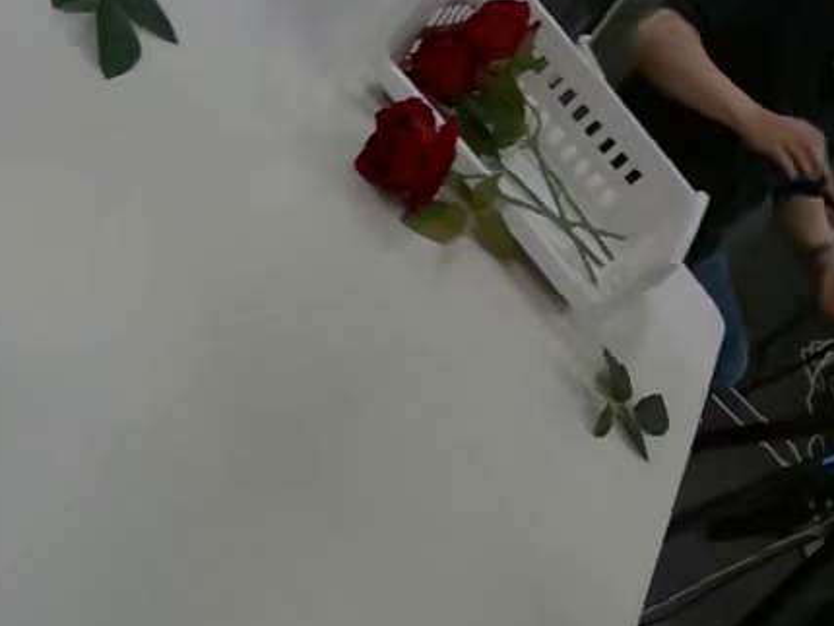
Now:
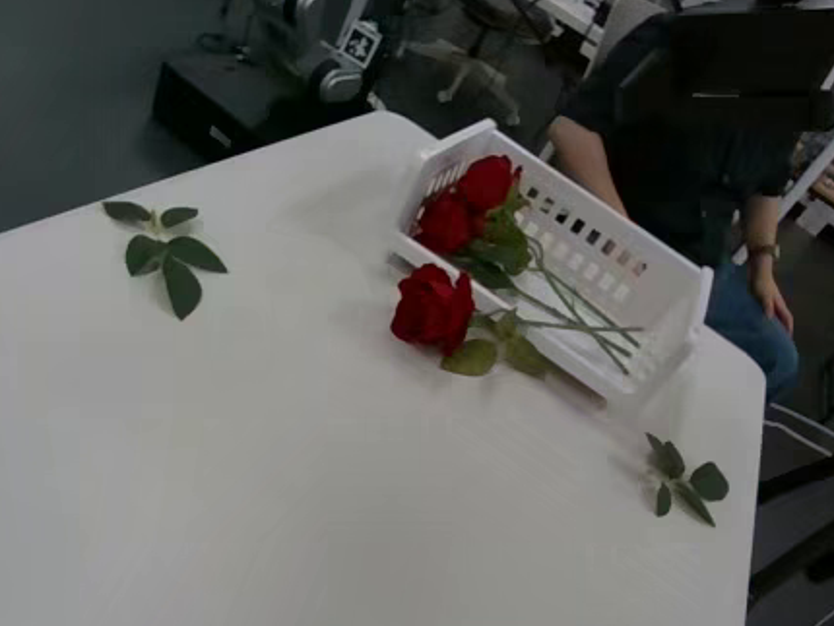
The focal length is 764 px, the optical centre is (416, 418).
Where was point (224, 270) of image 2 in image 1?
[173, 38]
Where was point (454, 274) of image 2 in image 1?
[440, 119]
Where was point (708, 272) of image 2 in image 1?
[704, 196]
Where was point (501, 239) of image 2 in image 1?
[499, 98]
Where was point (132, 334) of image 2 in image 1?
[41, 76]
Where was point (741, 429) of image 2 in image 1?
[692, 371]
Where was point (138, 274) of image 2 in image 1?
[65, 8]
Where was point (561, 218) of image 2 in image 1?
[566, 98]
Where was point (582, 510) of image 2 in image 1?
[520, 412]
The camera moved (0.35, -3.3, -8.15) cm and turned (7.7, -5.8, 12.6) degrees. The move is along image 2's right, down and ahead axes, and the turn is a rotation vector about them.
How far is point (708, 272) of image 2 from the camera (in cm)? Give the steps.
In image 1: (704, 196)
Lens distortion: small
Without the rotation = (704, 196) rotated by (-7.7, 5.8, -12.6) degrees = (738, 231)
Disparity in y = 231 - 272 = -41 px
Pixels from centre = 231 - 418 = -187 px
Depth = (focal length * move down - pixels from centre * move ahead) / disparity = (764 * (-3.3) - (-187) * (-8.15)) / (-41) = (-2521.2 - 1524.05) / (-41) = -4045.25 / (-41) = 98.7 cm
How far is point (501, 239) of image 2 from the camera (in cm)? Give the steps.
In image 1: (499, 98)
Lens distortion: small
Without the rotation = (499, 98) rotated by (-7.7, 5.8, -12.6) degrees = (513, 191)
Disparity in y = 191 - 239 = -48 px
Pixels from centre = 191 - 418 = -227 px
Depth = (focal length * move down - pixels from centre * move ahead) / disparity = (764 * (-3.3) - (-227) * (-8.15)) / (-48) = (-2521.2 - 1850.05) / (-48) = -4371.25 / (-48) = 91.1 cm
